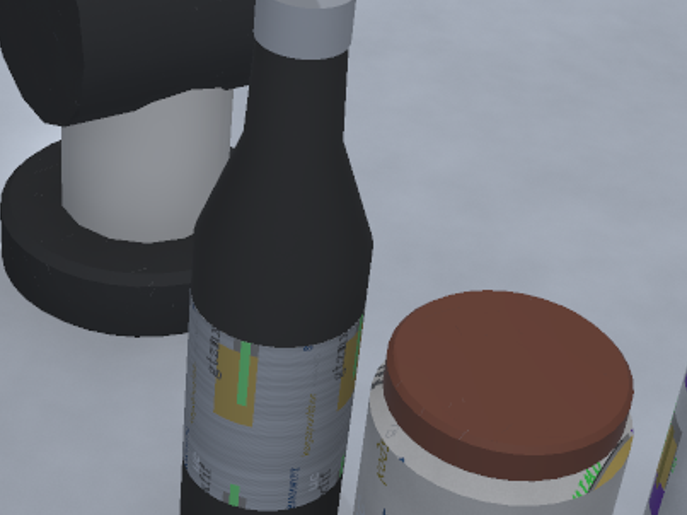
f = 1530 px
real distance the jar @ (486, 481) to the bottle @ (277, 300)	9 centimeters
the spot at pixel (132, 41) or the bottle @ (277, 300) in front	the bottle @ (277, 300)
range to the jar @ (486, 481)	47 centimeters
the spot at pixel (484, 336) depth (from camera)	50 centimeters
